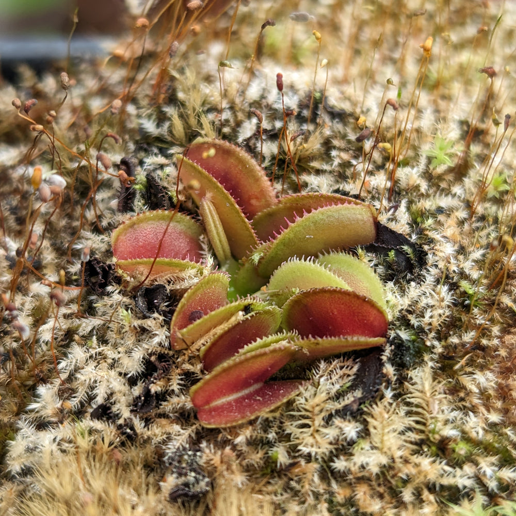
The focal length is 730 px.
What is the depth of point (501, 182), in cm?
15.4
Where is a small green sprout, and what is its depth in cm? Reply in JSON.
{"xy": [440, 152], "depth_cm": 15.7}
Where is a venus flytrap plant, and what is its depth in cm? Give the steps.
Location: (256, 263)
Edges: (186, 149), (302, 383)
Size in pixels = sqrt((302 - 186)^2 + (383 - 149)^2) = 261 px
Real size: about 4.8 cm
Distance from the camera = focal length * real size / size in pixels = 730 * 4.8 / 261 = 13.4 cm
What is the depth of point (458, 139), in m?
0.167
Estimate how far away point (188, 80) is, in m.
0.171
